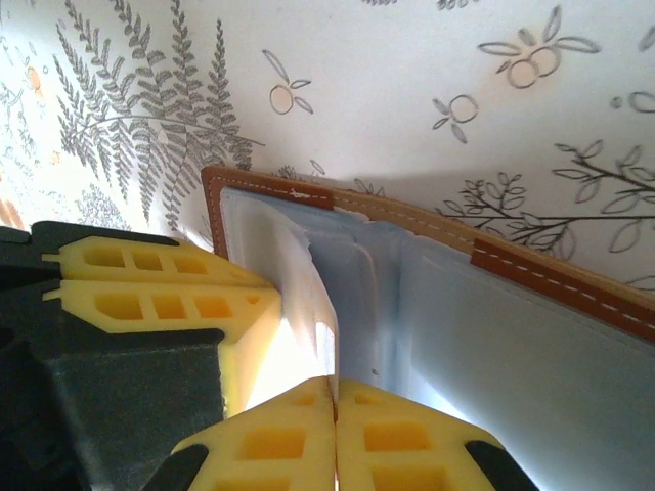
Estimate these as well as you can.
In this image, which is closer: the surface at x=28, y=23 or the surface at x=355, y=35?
surface at x=355, y=35
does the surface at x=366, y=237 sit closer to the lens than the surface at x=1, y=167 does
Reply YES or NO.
YES
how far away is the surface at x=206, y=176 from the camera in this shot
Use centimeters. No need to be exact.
14
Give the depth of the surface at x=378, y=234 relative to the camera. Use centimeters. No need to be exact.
10
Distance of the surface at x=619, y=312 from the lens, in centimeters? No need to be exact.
7
